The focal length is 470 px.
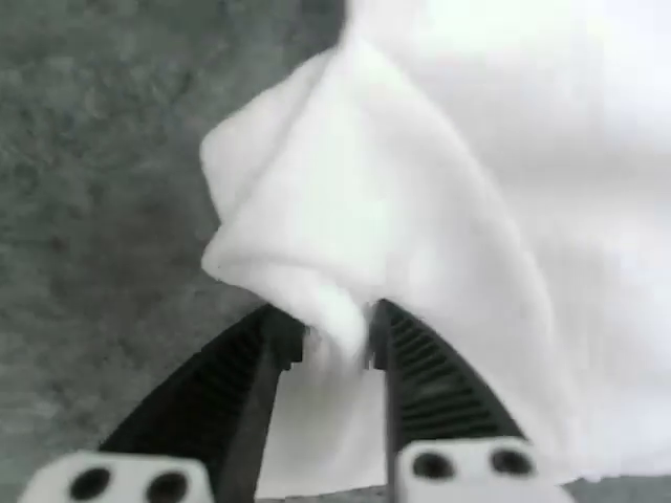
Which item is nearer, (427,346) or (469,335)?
(427,346)

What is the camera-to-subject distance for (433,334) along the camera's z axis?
0.370 ft

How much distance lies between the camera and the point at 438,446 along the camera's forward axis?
79mm

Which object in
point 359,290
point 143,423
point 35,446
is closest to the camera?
point 143,423

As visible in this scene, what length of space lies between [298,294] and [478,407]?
5.3 centimetres

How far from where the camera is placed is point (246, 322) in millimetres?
116

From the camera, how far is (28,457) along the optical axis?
158mm

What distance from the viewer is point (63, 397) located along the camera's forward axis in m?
0.146

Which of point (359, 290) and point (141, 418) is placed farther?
point (359, 290)

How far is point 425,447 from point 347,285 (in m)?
0.056

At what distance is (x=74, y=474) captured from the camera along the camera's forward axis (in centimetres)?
7.3

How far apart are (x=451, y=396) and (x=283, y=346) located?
4.4 centimetres

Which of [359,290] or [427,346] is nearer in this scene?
[427,346]

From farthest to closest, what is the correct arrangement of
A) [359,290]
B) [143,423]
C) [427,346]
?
[359,290] → [427,346] → [143,423]

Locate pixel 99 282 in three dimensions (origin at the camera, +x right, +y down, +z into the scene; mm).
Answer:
(-62, 10, 129)

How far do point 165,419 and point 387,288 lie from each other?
67 mm

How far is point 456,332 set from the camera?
137 mm

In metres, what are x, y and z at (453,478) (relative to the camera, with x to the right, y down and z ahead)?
(0.019, 0.036, 0.074)

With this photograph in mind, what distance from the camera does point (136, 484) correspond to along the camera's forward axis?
0.071 meters

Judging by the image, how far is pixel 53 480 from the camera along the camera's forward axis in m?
0.071

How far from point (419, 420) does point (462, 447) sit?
10mm

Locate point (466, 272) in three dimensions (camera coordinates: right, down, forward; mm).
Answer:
(38, 8, 131)

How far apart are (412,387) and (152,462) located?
4.9 cm
